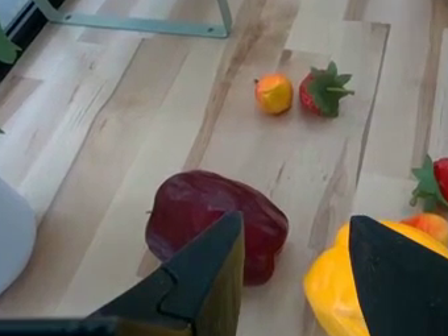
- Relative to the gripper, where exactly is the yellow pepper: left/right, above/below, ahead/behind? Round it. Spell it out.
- Right by two centimetres / down by seven centimetres / forward by eight centimetres.
